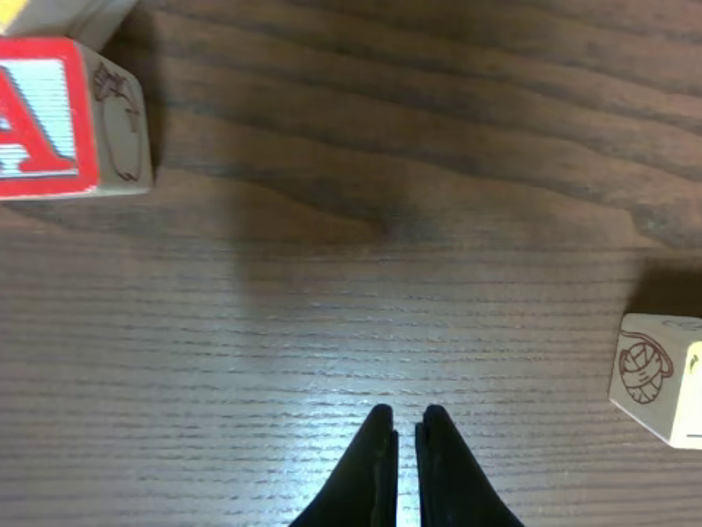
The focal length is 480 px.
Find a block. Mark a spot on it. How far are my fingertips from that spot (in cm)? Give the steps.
Where the fingertips would meet: at (399, 432), depth ≈ 9.5 cm
Block: at (38, 107), depth ≈ 9.2 cm
Ahead = object depth - fingertip depth = 9.2 - 9.5 = -0.3 cm
Right of the fingertips ≈ -7.1 cm
Down from the fingertips ≈ -6.4 cm
Total distance = sqrt(ahead^2 + right^2 + down^2) = sqrt((-0.3)^2 + (-7.1)^2 + (-6.4)^2) = 9.6 cm
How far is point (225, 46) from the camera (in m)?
0.123
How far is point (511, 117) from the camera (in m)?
0.137
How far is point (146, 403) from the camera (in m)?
0.133
